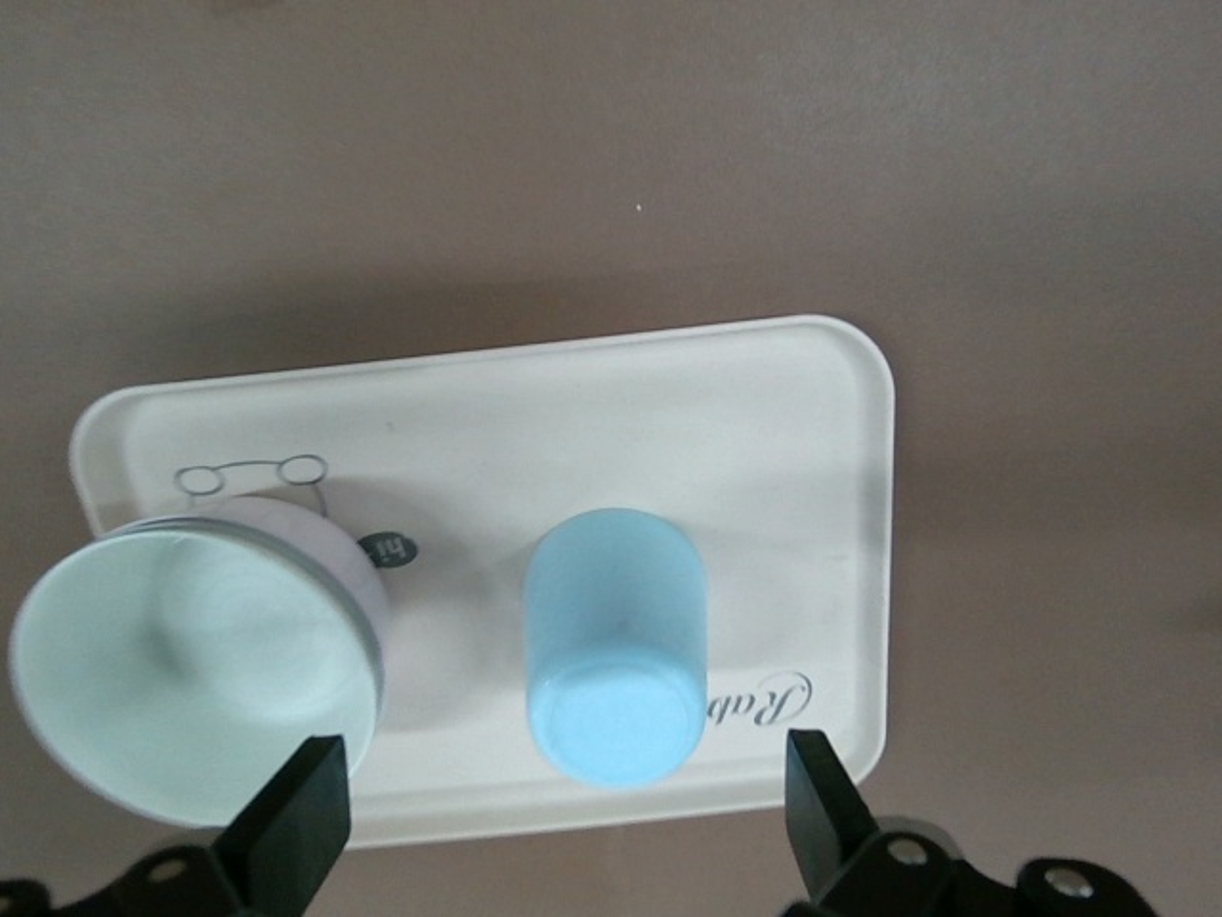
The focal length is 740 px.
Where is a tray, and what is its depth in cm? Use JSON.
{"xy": [745, 430], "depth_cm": 28.3}
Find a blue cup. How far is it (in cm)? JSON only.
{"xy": [617, 616], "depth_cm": 23.0}
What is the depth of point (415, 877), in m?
0.36
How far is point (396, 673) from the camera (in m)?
0.32
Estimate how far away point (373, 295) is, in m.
0.26
